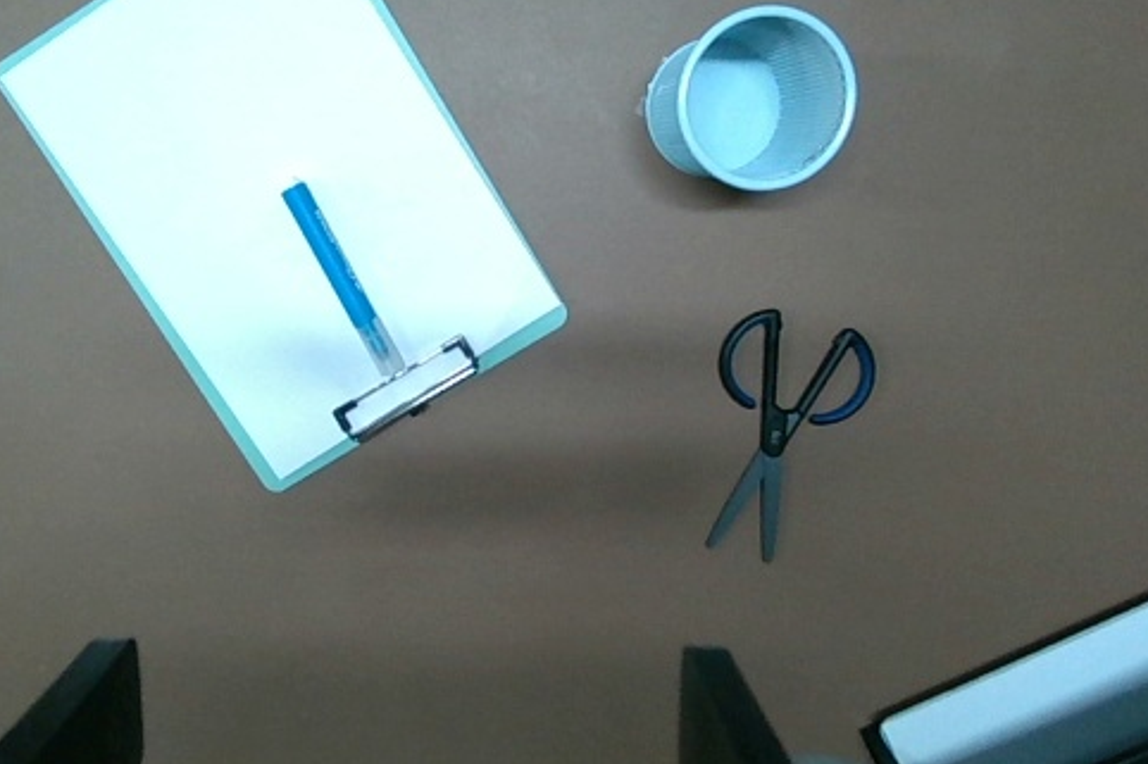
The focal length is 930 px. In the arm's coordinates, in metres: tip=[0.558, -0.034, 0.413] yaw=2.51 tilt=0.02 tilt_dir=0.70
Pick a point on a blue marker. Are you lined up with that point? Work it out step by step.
Blue marker: pixel (308, 213)
Going straight down, the gripper lands at: (458, 343)
Gap right in the image ≈ -0.088 m
Gap up in the image ≈ 0.081 m
Image right, in the arm's axes = (cos(yaw), sin(yaw)) = (cos(2.51), sin(2.51)) = (-0.807, 0.590)
Image up, in the arm's axes = (-sin(yaw), cos(yaw)) = (-0.590, -0.807)
Move = gap right × image right + gap up × image up = -0.088 × (-0.807, 0.590) + 0.081 × (-0.590, -0.807) = (0.023, -0.117) m
Target = tip + move = (0.558, -0.034) + (0.023, -0.117) = (0.581, -0.151) m
Distance to move = √(0.023² + (-0.117)²) = 0.119 m
Lined up (within 0.02 m)? 0.119 ≥ 0.02, so no
